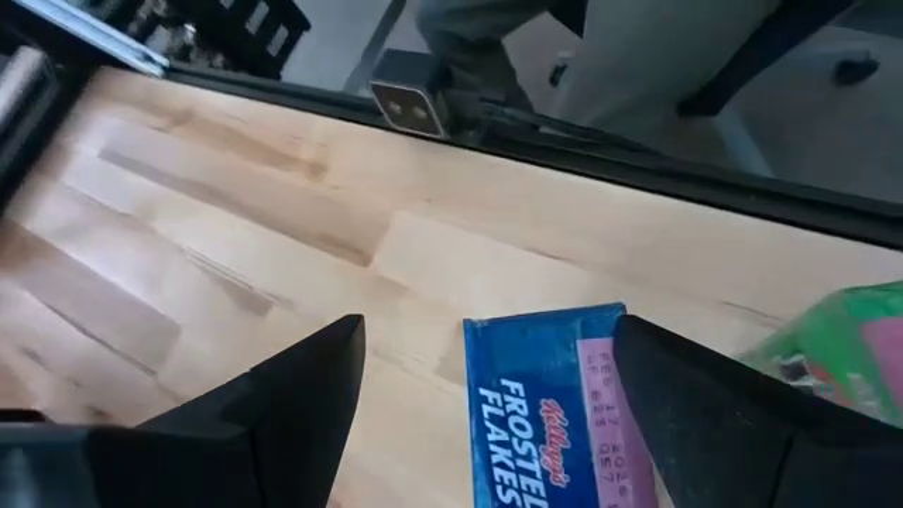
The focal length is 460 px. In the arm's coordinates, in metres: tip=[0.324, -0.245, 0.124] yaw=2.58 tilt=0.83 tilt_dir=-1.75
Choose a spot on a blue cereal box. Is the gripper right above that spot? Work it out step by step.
Blue cereal box: at (556, 409)
Going straight down, the gripper lands at: (514, 349)
Gap right in the image ≈ 0.010 m
Gap up in the image ≈ -0.015 m
Image right, in the arm's axes = (cos(yaw), sin(yaw)) = (cos(2.58), sin(2.58)) = (-0.846, 0.533)
Image up, in the arm's axes = (-sin(yaw), cos(yaw)) = (-0.533, -0.846)
Move = gap right × image right + gap up × image up = 0.010 × (-0.846, 0.533) + (-0.015) × (-0.533, -0.846) = (0.000, 0.018) m
New position = tip + move = (0.324, -0.245) + (0.000, 0.018) = (0.324, -0.227) m
Distance to move = √(0.000² + 0.018²) = 0.018 m
Lined up (within 0.02 m)? 0.018 < 0.02, so yes
